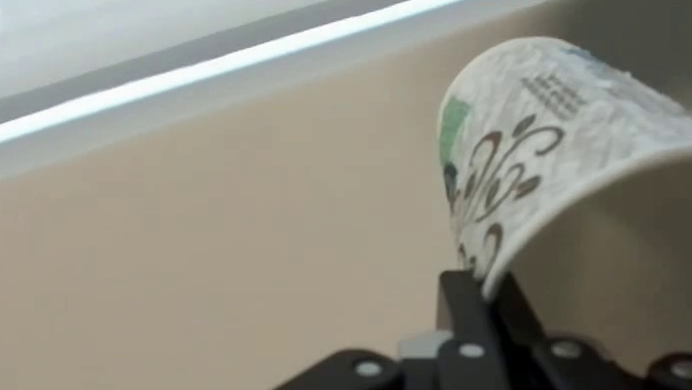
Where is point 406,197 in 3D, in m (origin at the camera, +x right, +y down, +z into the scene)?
(0.034, 0.002, 0.412)

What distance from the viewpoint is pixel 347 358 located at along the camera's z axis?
0.12m

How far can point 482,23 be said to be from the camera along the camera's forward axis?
1.263ft

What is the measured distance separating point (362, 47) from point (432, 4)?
6.2cm

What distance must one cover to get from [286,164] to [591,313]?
0.21 m

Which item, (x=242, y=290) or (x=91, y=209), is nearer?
(x=91, y=209)

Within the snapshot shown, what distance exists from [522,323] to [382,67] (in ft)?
0.86

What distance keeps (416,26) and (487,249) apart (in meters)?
0.26

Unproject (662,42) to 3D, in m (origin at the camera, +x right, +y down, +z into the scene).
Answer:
(0.176, -0.084, 0.413)

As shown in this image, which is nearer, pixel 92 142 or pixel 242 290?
pixel 92 142

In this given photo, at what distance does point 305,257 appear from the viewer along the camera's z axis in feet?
1.34

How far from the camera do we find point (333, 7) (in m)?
0.46

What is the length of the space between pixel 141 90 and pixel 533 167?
1.030 feet

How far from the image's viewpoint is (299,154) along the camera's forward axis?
0.39m

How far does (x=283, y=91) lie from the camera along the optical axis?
1.226 feet

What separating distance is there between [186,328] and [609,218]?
262 millimetres

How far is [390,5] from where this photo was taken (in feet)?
1.46

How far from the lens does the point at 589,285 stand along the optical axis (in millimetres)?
211

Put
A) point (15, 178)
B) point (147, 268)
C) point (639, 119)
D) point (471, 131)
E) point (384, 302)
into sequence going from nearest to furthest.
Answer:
point (639, 119)
point (471, 131)
point (15, 178)
point (147, 268)
point (384, 302)

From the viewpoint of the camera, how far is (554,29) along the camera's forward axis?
0.40 meters

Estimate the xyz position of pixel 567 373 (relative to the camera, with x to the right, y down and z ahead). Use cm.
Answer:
(3.6, 2.9, 11.7)

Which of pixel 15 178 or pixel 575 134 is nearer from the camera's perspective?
pixel 575 134

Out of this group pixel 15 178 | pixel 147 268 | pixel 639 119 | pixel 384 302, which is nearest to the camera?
pixel 639 119
